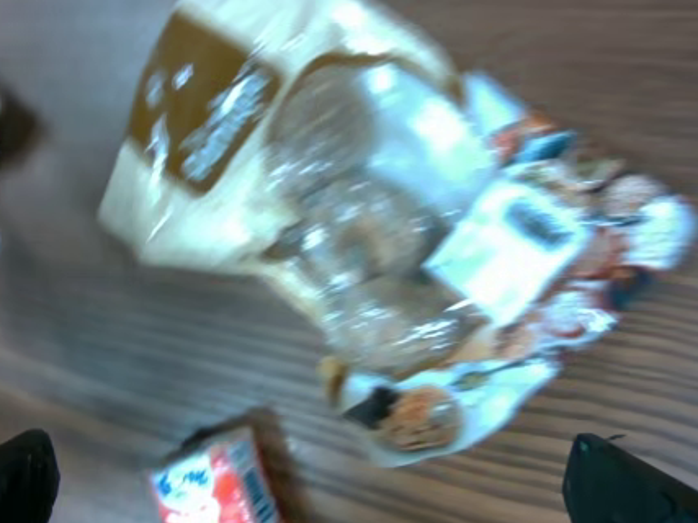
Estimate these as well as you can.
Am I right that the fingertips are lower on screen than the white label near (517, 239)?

yes

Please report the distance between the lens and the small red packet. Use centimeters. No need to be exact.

25 centimeters

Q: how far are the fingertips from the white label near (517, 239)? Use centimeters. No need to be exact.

14 centimeters

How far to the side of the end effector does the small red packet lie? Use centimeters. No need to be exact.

left: 4 centimeters

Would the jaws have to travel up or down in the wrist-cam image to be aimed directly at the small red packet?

down

